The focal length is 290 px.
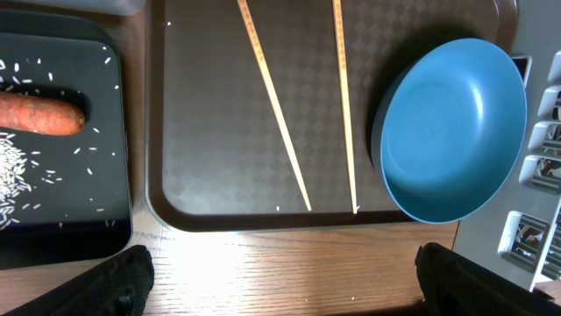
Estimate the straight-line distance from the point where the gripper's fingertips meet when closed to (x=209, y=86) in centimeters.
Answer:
20.8

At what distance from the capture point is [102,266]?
0.076 m

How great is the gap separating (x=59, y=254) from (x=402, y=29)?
401 mm

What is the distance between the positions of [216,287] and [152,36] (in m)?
0.262

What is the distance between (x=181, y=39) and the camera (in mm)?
249

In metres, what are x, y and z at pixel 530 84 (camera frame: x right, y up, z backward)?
(0.294, 0.087, -0.334)

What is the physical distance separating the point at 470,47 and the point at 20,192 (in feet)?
1.466

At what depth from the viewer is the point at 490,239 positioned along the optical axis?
368 millimetres

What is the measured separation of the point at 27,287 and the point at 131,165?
148 millimetres

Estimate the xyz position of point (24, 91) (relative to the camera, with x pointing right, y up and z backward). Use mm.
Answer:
(-206, 53, -225)

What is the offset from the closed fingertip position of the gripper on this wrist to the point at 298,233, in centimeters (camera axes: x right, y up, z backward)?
(1.9, -5.4, -23.8)

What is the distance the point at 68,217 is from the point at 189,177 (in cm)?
11.1

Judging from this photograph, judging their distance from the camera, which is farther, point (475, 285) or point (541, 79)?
point (541, 79)

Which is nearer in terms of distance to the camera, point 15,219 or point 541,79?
point 15,219

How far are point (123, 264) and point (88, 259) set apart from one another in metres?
0.198

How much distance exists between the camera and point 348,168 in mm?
328

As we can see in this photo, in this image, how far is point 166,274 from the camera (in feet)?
0.976

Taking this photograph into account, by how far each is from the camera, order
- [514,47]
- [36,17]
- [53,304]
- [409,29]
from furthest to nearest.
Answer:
1. [514,47]
2. [409,29]
3. [36,17]
4. [53,304]

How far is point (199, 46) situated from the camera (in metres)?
0.254

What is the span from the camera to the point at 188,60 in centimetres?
25.4

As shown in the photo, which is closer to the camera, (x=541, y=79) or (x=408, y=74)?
(x=408, y=74)

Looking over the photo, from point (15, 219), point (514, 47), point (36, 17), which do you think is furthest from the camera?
point (514, 47)

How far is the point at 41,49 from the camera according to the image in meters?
0.222

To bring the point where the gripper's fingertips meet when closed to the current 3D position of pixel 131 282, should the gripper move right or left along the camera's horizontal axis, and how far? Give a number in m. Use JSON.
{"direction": "left", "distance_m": 0.046}

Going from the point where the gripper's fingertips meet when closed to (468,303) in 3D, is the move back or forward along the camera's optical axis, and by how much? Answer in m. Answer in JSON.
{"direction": "back", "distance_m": 0.024}

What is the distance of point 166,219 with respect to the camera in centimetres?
27.4

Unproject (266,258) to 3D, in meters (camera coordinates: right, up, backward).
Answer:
(-0.019, -0.115, -0.328)
